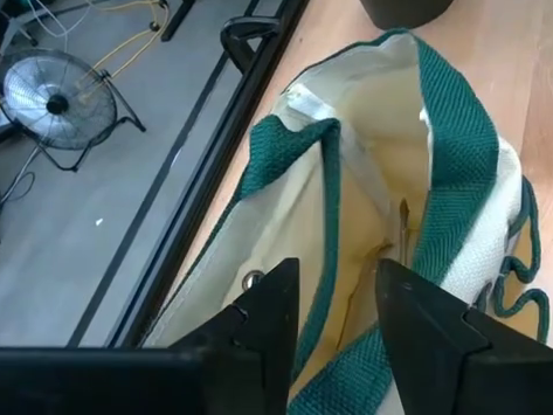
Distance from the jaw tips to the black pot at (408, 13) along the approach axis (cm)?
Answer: 27.3
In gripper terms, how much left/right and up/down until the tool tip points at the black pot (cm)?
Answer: 8.3 to the right; 10.4 up
